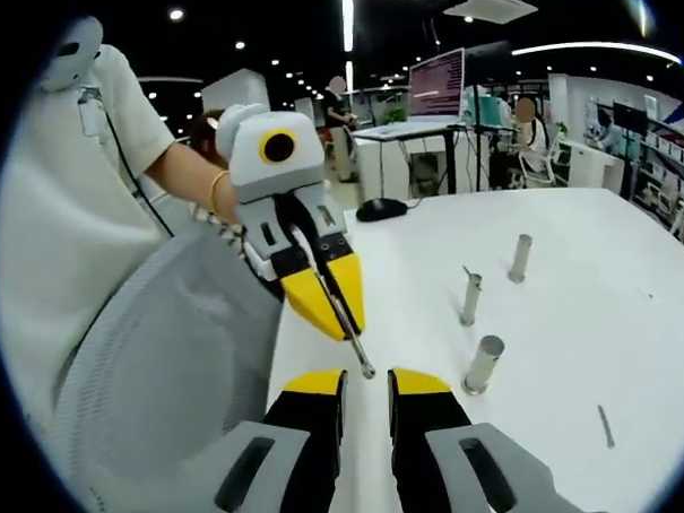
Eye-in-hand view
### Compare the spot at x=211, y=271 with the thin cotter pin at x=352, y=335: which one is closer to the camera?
The thin cotter pin at x=352, y=335.

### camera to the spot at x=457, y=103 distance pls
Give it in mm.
506 mm.

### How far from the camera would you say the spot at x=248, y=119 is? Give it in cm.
15.8 cm.

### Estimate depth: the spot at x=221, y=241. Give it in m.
0.291 m.

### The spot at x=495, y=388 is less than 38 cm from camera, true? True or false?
True.

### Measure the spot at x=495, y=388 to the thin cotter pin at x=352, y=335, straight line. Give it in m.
0.156 m.

